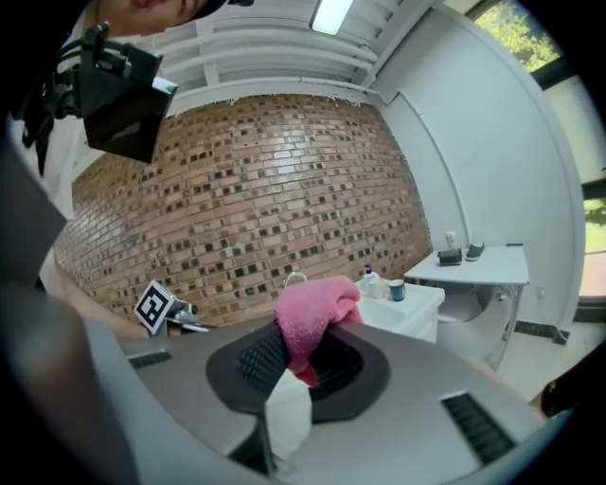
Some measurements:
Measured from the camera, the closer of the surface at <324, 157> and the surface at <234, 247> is the surface at <234, 247>.
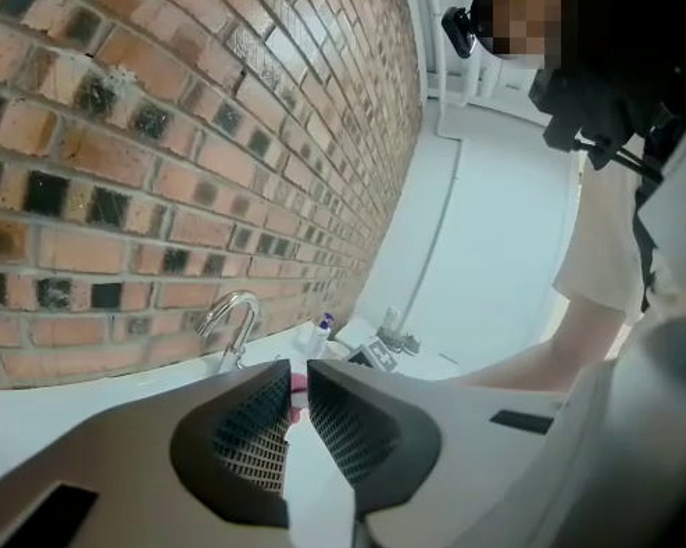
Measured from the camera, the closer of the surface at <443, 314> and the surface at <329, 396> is the surface at <329, 396>.
